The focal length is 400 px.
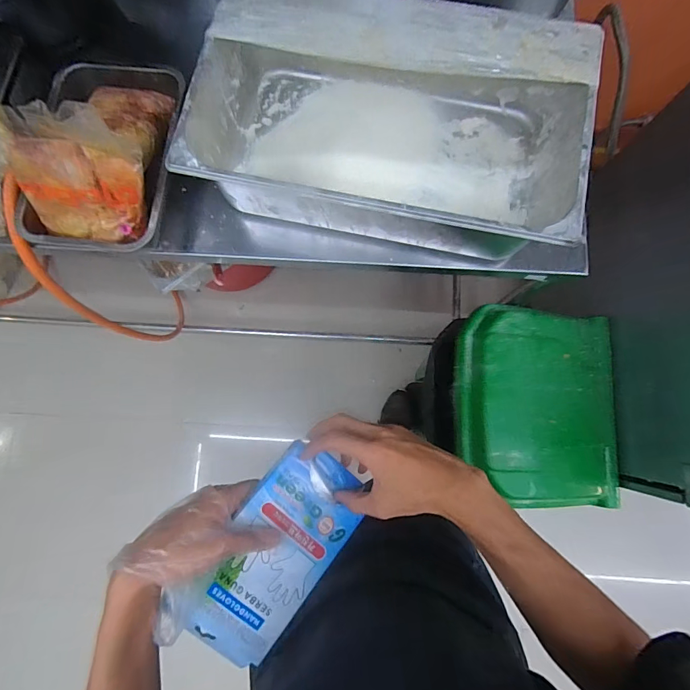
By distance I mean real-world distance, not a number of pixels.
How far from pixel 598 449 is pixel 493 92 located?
27.98 inches

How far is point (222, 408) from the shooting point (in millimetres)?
2258

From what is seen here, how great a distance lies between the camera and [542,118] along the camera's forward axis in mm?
653

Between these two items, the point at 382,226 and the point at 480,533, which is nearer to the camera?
the point at 480,533

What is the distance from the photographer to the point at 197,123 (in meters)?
0.551

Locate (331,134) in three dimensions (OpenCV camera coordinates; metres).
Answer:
(-0.024, -0.365, 0.689)

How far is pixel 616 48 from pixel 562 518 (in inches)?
41.97

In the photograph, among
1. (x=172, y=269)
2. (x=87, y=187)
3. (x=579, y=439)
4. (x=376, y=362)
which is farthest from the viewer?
(x=376, y=362)

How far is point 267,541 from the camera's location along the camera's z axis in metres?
0.394

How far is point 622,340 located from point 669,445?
0.227 m

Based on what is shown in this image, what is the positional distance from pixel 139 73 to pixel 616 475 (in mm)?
1172

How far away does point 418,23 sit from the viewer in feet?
1.773

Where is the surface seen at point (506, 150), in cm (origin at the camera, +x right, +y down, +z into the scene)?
(27.1, -32.7, 66.8)

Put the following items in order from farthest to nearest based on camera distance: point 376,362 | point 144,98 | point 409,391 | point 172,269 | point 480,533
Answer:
point 376,362
point 409,391
point 172,269
point 144,98
point 480,533

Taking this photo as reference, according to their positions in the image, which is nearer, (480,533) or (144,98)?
(480,533)

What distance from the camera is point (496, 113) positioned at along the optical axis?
2.224 ft

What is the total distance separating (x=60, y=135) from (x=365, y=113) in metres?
0.455

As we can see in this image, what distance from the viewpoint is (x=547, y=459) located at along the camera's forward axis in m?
0.760

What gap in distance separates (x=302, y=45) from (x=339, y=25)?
0.185 feet

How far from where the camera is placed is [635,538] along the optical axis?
2.540 ft

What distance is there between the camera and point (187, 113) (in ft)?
1.728

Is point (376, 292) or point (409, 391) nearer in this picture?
point (409, 391)

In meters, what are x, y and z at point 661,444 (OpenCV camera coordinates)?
(0.593, 0.186, 0.745)
